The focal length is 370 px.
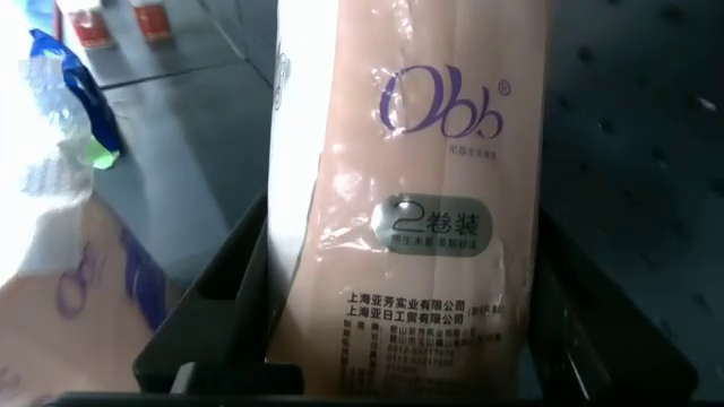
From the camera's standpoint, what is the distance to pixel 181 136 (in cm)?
54.3

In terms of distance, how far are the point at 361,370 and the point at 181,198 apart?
43.0 cm

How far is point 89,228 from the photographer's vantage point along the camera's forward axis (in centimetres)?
18.9

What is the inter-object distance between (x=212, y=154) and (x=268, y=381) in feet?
1.631

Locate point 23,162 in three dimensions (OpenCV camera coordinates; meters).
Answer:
(-0.172, -0.021, 0.187)

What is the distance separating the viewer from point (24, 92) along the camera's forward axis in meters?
0.203

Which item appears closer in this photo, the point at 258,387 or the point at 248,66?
the point at 258,387

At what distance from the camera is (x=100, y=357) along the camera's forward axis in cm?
18.6

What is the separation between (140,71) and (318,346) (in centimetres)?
77.1

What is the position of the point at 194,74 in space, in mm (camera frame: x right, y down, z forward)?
(-307, -236, 677)

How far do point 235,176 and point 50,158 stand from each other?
283mm

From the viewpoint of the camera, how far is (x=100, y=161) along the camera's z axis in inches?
19.10

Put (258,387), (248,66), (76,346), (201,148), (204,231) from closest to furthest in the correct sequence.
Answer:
(258,387)
(76,346)
(204,231)
(201,148)
(248,66)

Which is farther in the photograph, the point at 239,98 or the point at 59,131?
the point at 239,98

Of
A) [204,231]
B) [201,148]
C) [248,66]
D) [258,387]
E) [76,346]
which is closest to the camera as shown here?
[258,387]

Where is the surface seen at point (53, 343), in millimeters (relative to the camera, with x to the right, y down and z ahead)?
(-135, 62, 162)

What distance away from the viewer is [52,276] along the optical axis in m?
0.158

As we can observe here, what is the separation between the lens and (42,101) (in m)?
0.207

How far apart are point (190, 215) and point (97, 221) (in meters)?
0.238

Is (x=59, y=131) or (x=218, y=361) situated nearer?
(x=218, y=361)

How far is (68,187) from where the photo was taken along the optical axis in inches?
7.43

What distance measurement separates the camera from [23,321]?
148 mm
